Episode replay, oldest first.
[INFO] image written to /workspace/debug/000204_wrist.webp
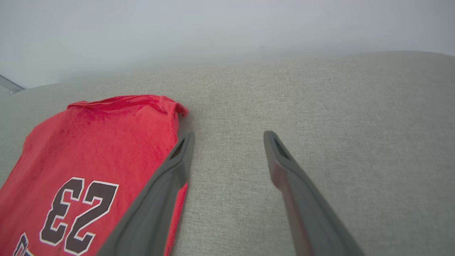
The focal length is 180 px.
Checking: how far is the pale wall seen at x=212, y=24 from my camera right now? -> 41.6 centimetres
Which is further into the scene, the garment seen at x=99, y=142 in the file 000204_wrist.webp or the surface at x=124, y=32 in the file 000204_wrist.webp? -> the surface at x=124, y=32 in the file 000204_wrist.webp
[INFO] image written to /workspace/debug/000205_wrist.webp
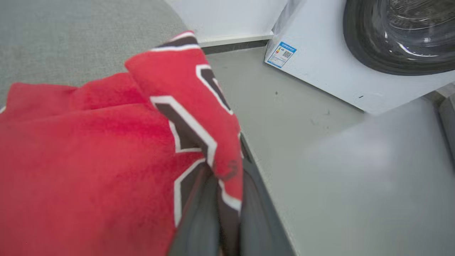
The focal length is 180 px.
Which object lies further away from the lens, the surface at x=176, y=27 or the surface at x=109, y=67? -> the surface at x=176, y=27
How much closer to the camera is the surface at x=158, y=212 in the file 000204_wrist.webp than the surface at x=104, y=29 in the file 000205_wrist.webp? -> 12.6 centimetres
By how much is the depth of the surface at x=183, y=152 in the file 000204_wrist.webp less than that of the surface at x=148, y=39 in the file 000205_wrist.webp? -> 11.3 centimetres
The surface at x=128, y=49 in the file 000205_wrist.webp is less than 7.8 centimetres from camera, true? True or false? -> false
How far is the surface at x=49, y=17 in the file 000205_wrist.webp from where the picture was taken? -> 17.2 centimetres
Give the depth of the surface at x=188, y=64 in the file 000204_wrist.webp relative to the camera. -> 52.6 centimetres
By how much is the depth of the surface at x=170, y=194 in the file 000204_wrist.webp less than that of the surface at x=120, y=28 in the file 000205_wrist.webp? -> 12.4 centimetres
